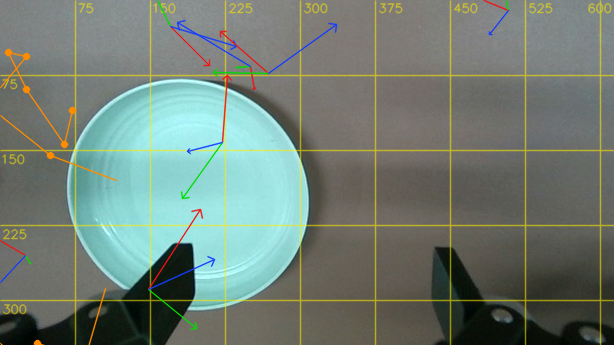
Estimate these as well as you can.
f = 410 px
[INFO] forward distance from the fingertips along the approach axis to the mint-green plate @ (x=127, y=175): 0.188 m.
